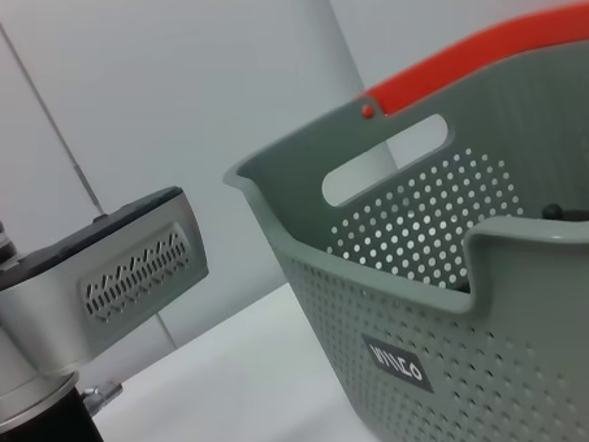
- Pixel (325, 397) and pixel (241, 107): distance (m)? Leave out the unit.
= 0.340
- Pixel (208, 209) and pixel (455, 397): distance (m)? Leave out the unit.
= 0.511
- Pixel (402, 95) and pixel (460, 285): distance (m)? Leave out the unit.
= 0.150
- Relative to the camera, is pixel (455, 397) farther off than pixel (460, 285)? Yes or no?
= No
- Distance of pixel (325, 397) from the lens (m)? Leave out the unit.
= 0.593
